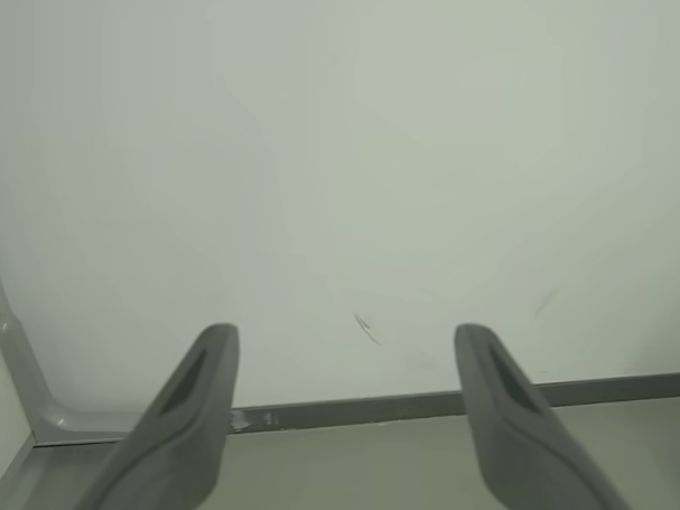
Q1. Depth comparison between the spot at (556, 479) and the spot at (17, 252): which is farther?
A1. The spot at (17, 252) is farther.

Q2. Is the spot at (177, 322) less than 200 cm away from where the picture was taken? Reply YES or NO.
A2. YES

Q3. Identify the one closer to the camera: the spot at (315, 121) or the spot at (668, 437).
A3. The spot at (315, 121) is closest.

Q4. The spot at (398, 117) and the spot at (210, 379): which one is nearer to the camera?
A4. The spot at (210, 379) is the nearer one.

